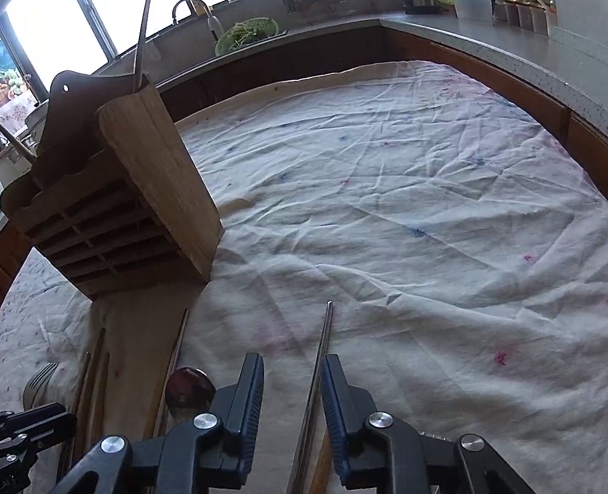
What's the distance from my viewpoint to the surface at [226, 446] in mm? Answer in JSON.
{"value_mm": 63}

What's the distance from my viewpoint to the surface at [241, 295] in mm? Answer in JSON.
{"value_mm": 193}

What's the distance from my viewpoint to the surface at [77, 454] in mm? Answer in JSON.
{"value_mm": 130}

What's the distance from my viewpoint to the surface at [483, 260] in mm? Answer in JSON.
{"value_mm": 158}

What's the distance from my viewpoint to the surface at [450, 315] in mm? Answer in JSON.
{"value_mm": 142}

